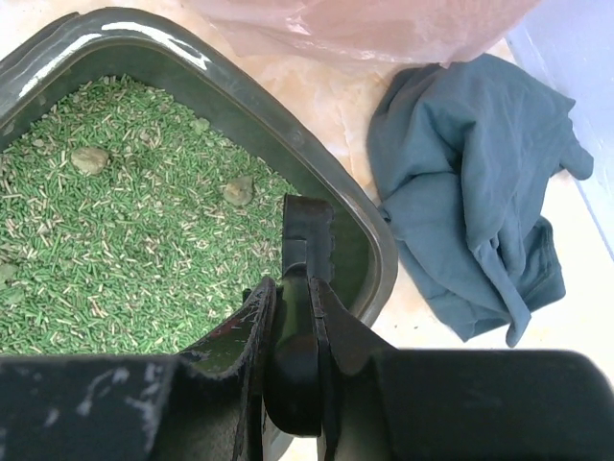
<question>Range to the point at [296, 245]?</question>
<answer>0.184 metres.</answer>
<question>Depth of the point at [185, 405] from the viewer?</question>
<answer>Estimated at 0.039 metres.</answer>
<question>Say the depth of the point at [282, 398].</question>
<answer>Close to 0.088 metres.</answer>
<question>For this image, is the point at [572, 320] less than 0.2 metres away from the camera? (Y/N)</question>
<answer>N</answer>
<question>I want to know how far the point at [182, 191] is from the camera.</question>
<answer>I'd estimate 0.266 metres.</answer>
